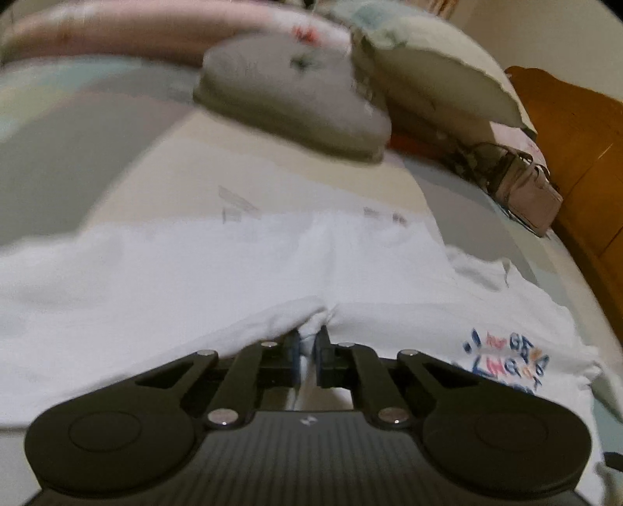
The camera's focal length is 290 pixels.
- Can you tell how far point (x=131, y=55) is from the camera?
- 0.459 m
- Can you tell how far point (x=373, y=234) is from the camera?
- 0.262 m
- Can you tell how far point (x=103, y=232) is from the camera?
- 0.151 m
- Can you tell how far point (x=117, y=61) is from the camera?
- 0.429 m
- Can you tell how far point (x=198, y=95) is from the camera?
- 0.342 m
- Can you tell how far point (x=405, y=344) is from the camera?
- 0.177 m
